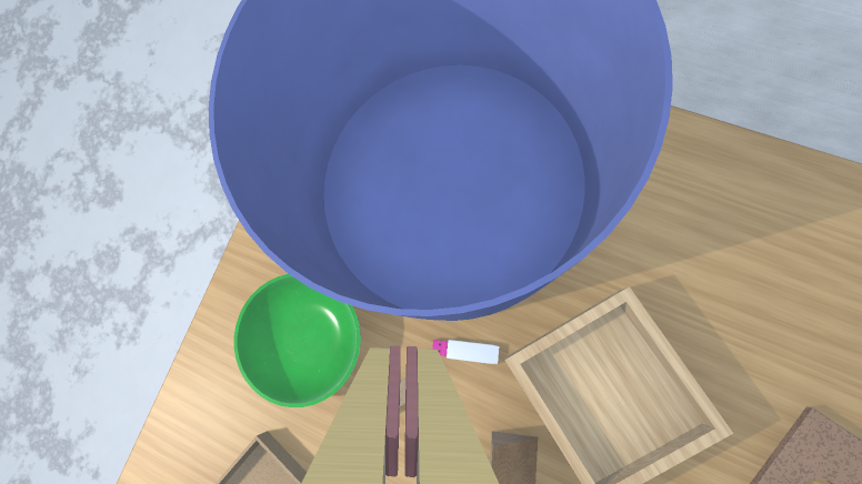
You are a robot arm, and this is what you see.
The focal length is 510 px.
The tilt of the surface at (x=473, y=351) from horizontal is 0°.
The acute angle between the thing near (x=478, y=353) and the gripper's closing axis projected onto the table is 5°.
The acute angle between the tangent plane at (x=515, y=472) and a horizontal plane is 61°.
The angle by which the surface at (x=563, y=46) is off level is 89°.
